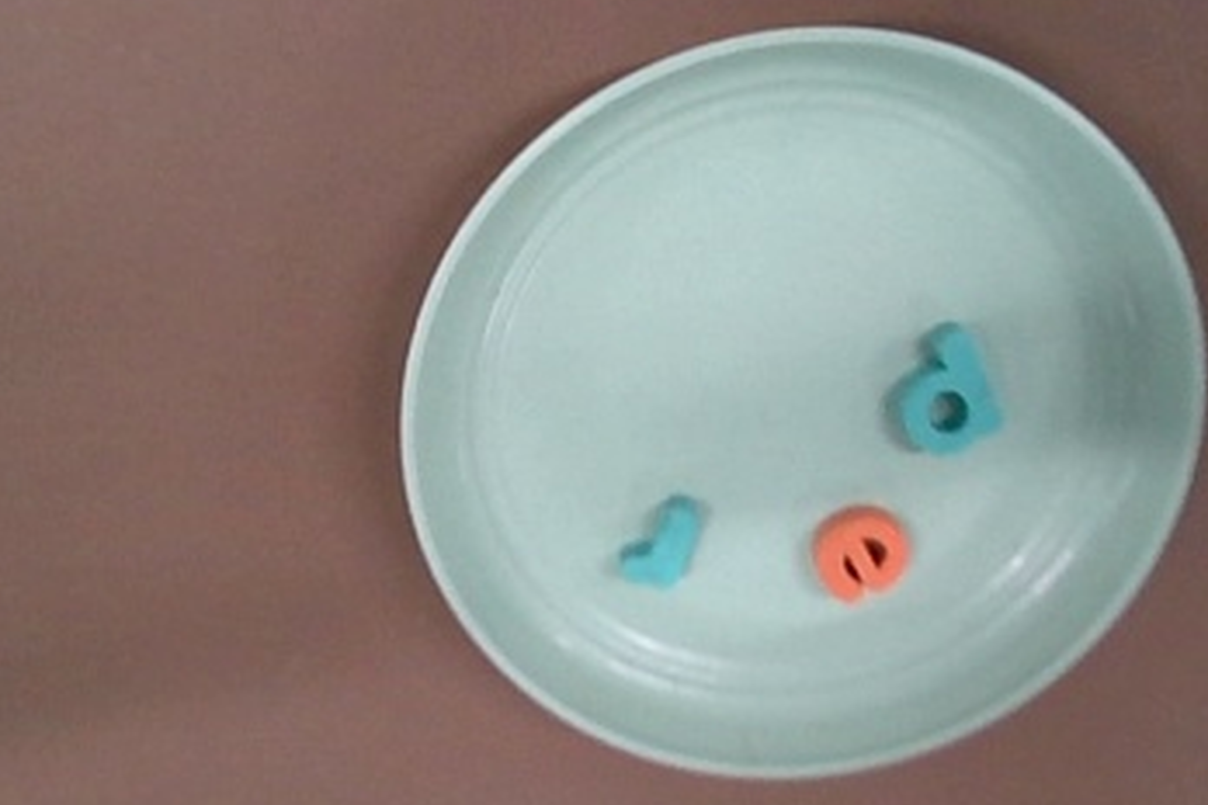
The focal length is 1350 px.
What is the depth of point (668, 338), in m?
0.336
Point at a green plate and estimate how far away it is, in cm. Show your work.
Pixel: (643, 293)
Edge pixels: (404, 404), (1206, 404)
Size in pixels = 1206 - 404 = 802 px
Real size ≈ 19.6 cm
Distance from the camera = focal length × real size / size in pixels = 1350 × 19.6 / 802 = 33.0 cm
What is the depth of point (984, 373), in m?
0.342
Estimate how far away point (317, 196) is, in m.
0.317
